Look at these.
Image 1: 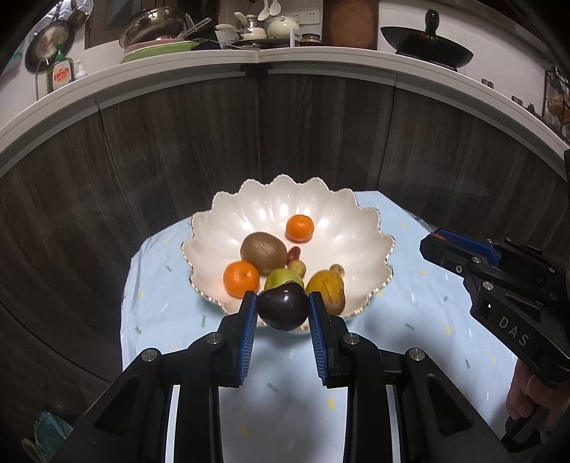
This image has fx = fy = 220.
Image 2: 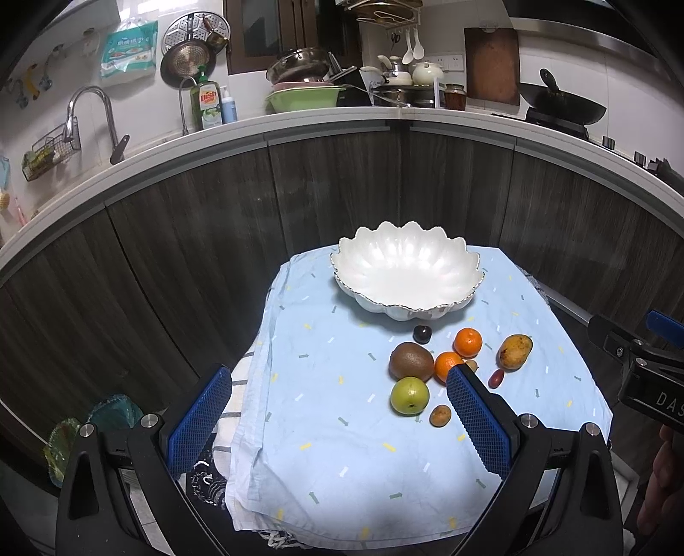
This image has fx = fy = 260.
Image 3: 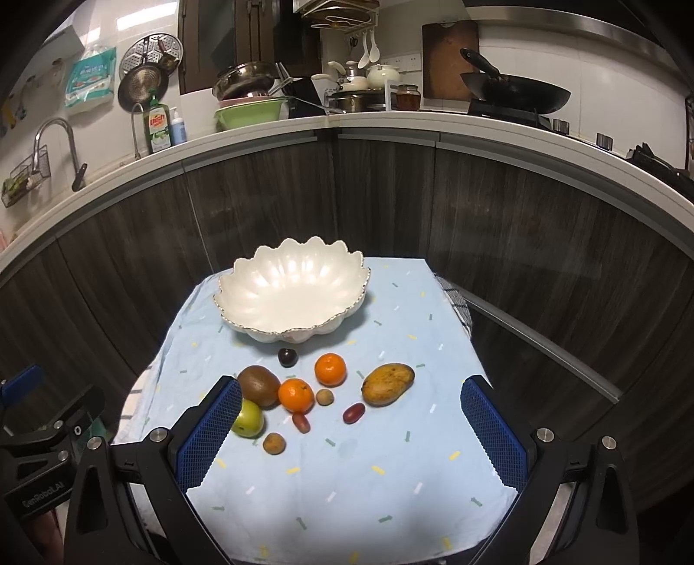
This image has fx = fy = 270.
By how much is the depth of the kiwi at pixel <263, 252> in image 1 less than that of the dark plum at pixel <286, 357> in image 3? 10.6 cm.
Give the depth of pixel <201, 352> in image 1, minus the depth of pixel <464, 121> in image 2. -43.6 cm.
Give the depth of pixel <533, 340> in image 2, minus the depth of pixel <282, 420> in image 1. 18.6 cm.
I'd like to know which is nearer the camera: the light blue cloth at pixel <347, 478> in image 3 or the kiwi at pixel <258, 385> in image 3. The light blue cloth.
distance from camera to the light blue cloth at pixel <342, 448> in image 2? 27.0 cm.
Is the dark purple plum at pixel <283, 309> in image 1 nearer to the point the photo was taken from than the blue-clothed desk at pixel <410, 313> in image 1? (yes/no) Yes.
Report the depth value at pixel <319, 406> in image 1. 18.2 cm.
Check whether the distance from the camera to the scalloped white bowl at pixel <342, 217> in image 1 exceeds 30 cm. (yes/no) Yes.
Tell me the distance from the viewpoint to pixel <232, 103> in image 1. 48.6 cm.
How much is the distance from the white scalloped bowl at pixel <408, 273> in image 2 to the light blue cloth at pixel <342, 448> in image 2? 36.9 cm.
